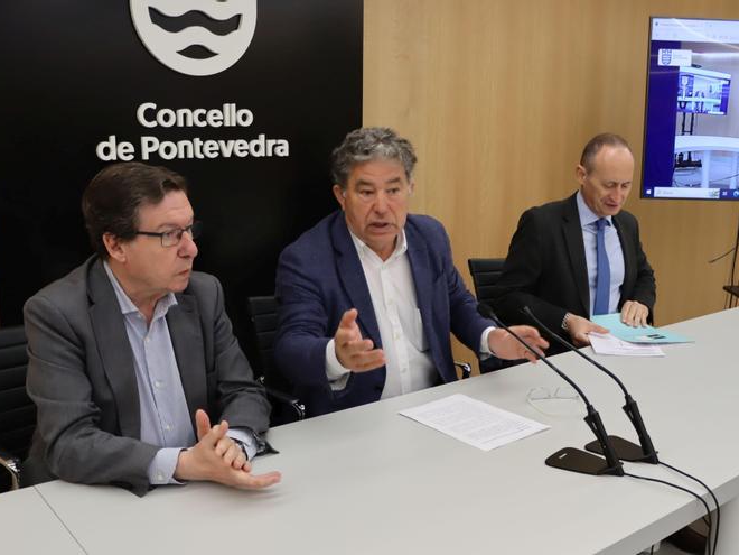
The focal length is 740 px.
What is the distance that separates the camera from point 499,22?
3.88 m

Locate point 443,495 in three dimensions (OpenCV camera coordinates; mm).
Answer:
(150, 436, 1472)

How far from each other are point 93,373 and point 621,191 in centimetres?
214

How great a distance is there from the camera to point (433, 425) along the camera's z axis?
5.98 feet

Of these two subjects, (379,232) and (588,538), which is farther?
(379,232)

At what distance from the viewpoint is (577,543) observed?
51.1 inches

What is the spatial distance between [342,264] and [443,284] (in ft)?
1.24

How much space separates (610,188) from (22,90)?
2202 millimetres

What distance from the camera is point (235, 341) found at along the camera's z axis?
2.01 meters

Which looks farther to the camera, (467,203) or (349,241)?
(467,203)

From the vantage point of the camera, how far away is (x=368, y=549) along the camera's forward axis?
128 cm

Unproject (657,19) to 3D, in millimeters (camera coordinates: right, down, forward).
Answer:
(1501, -1341, 3759)

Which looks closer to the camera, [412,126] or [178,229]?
[178,229]

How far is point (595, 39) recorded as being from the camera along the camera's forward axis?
421cm

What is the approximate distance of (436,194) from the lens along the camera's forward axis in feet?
12.6

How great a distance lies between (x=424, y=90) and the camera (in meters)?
3.70

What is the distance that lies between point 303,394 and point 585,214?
4.80ft

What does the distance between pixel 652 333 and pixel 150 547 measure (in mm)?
1934

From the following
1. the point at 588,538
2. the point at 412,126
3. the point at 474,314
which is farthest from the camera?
the point at 412,126

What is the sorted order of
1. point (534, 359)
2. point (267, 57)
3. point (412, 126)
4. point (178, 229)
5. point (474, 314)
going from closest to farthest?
point (178, 229) < point (534, 359) < point (474, 314) < point (267, 57) < point (412, 126)

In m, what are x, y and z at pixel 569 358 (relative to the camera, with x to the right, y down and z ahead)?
(0.66, 0.27, 2.39)

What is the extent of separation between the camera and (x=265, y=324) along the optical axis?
2771 mm

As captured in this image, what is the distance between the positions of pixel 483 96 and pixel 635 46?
1.15 m
